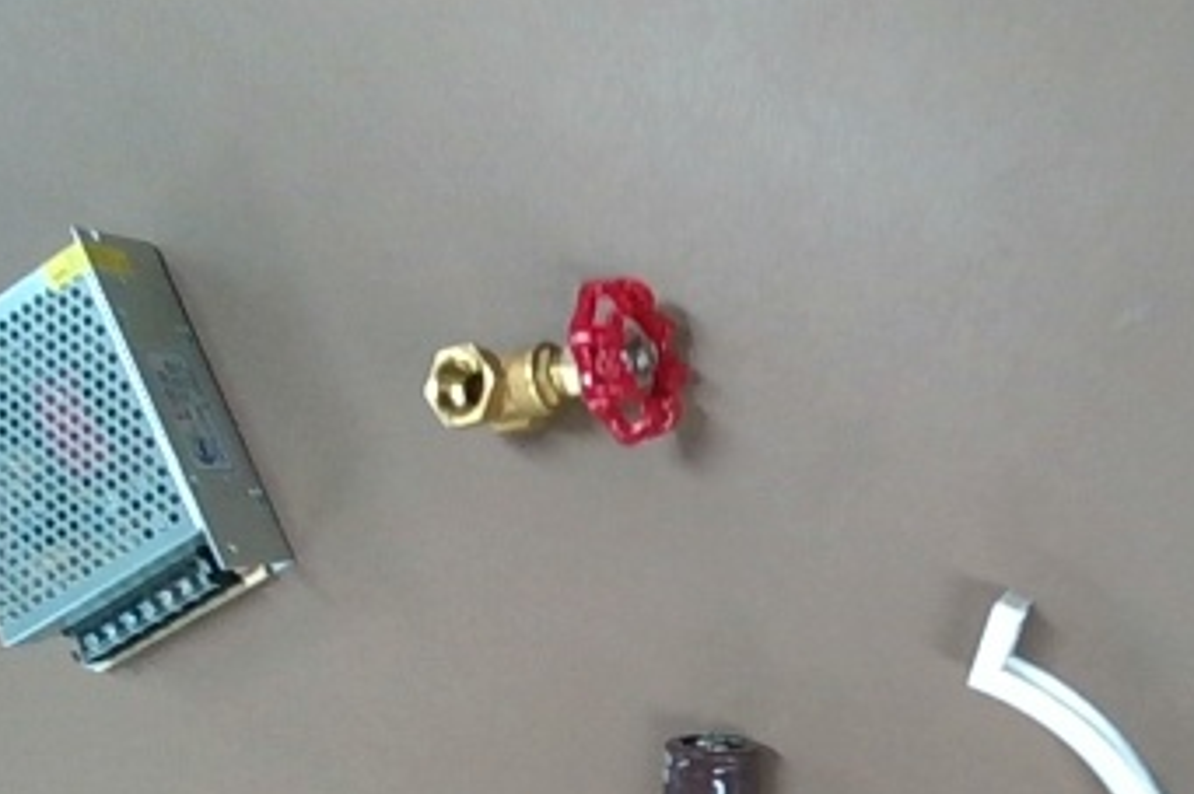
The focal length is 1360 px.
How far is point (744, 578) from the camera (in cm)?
43.5
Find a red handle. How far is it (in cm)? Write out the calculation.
Position in the image: (621, 330)
Edges: (605, 280), (650, 438)
Apparent size = sqrt((650 - 605)**2 + (438 - 280)**2) = 164 px
Physical size ~ 4.9 cm
Depth = focal length * physical size / apparent size = 1360 * 4.9 / 164 = 40.6 cm
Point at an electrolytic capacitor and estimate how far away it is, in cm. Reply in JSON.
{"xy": [712, 774], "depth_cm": 41.7}
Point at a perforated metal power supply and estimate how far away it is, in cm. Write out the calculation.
Position in the image: (99, 487)
Edges: (11, 291), (162, 634)
Apparent size = sqrt((162 - 11)**2 + (634 - 291)**2) = 375 px
Physical size ~ 12.8 cm
Depth = focal length * physical size / apparent size = 1360 * 12.8 / 375 = 46.4 cm
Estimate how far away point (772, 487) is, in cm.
43.0
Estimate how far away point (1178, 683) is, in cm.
39.8
